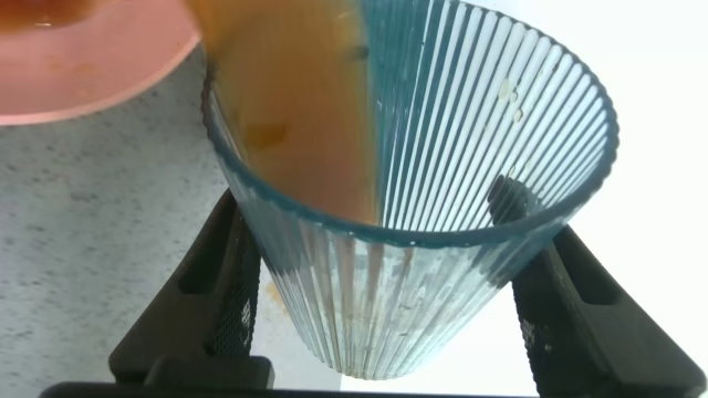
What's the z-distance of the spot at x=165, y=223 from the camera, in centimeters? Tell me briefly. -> The spot at x=165, y=223 sits about 24.6 centimetres away.
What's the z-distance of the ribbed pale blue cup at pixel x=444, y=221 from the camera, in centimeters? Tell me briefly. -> The ribbed pale blue cup at pixel x=444, y=221 sits about 14.5 centimetres away.
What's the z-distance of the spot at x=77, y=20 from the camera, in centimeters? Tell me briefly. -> The spot at x=77, y=20 sits about 12.9 centimetres away.
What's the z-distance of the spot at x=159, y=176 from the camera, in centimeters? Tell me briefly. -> The spot at x=159, y=176 sits about 22.7 centimetres away.
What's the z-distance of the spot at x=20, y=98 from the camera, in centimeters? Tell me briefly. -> The spot at x=20, y=98 sits about 10.2 centimetres away.
